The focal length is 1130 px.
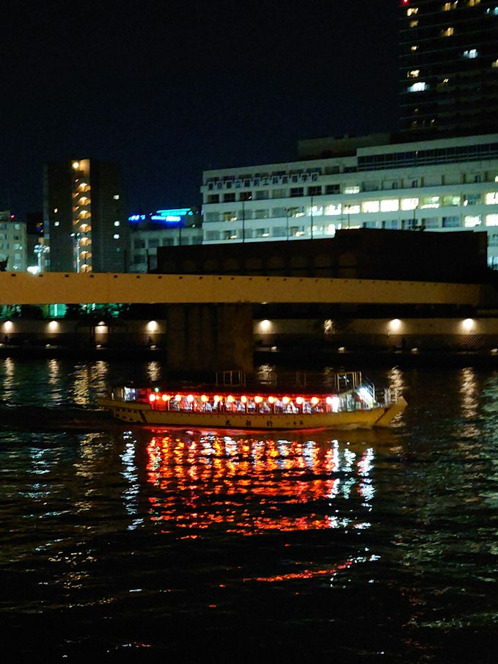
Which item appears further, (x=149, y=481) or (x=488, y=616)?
(x=149, y=481)

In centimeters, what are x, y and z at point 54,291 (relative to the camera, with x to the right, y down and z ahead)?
(-1123, -232, 6527)

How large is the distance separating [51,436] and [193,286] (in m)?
21.7

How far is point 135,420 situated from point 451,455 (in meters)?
20.9

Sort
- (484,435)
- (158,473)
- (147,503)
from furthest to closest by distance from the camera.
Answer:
1. (484,435)
2. (158,473)
3. (147,503)

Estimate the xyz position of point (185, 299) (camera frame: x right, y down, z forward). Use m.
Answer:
(-4.23, -2.15, 75.80)

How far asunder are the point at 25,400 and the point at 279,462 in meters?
29.8

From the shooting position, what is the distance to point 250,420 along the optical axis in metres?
61.8

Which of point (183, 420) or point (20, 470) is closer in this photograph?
point (20, 470)

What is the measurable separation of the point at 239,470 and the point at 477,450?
36.7ft

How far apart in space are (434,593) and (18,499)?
59.5 ft

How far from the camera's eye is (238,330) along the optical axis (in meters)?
79.2

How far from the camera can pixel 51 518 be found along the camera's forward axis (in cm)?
3622

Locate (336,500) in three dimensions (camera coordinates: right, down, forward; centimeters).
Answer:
(306, 590, 3961)

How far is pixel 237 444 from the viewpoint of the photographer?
184ft

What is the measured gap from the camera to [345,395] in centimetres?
6092

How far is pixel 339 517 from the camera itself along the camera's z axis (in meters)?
36.4

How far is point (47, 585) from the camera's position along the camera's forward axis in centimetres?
2734

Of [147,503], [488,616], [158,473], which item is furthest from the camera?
[158,473]

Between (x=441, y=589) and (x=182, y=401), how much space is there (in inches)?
1487

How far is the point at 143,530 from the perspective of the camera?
34559 mm

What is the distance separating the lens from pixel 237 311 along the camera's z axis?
7947cm

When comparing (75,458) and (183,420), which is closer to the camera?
(75,458)
